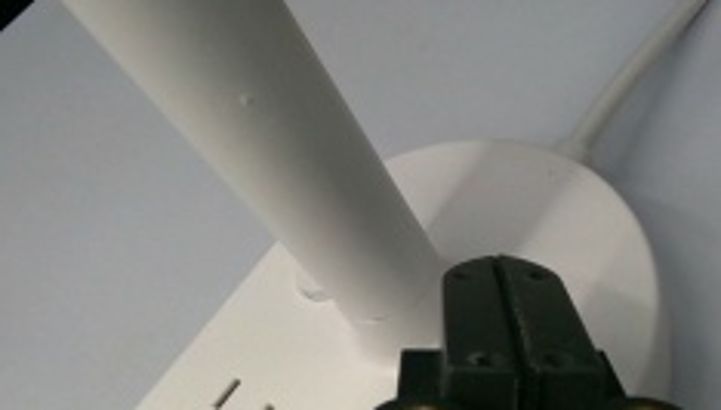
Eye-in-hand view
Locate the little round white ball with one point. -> I can't find the little round white ball in this picture.
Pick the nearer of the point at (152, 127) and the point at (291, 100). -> the point at (291, 100)
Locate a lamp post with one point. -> (223, 94)
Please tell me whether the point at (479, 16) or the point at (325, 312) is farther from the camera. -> the point at (479, 16)
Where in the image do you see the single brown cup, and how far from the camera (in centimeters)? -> No single brown cup in view, so I can't say.
